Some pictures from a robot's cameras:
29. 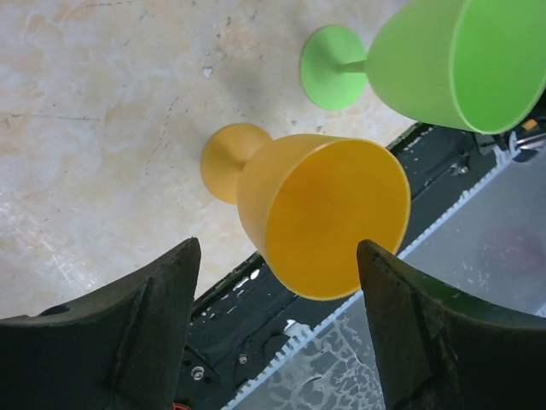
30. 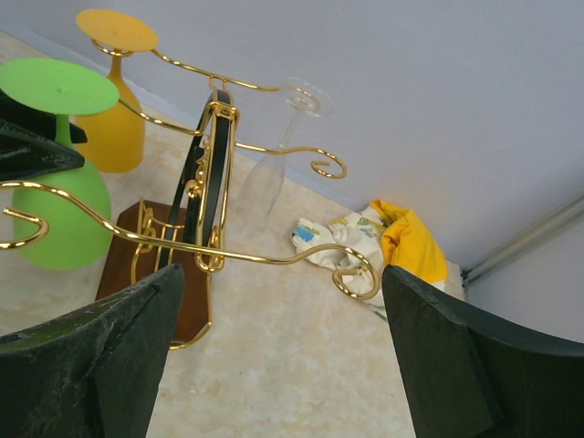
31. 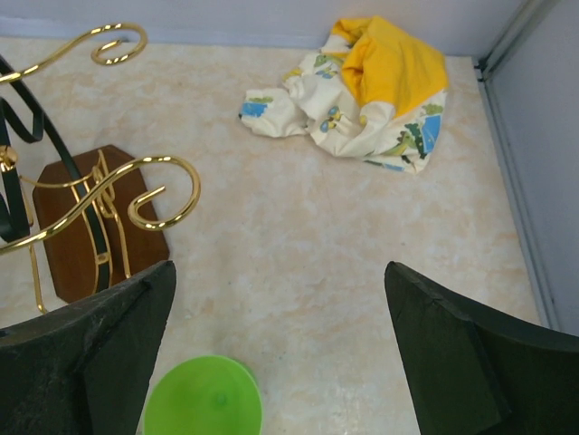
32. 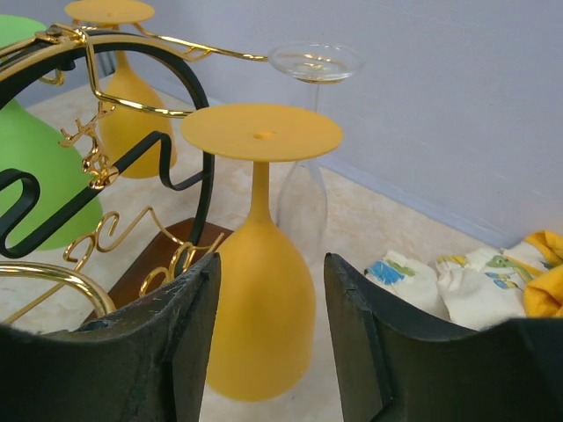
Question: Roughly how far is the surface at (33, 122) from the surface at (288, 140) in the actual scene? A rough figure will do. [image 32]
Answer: Around 9 in.

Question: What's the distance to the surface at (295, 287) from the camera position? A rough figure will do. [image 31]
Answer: The depth is 18 in.

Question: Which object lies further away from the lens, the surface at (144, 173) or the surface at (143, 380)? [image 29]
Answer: Probably the surface at (144, 173).

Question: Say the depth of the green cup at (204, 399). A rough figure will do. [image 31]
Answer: I'd estimate 11 in.

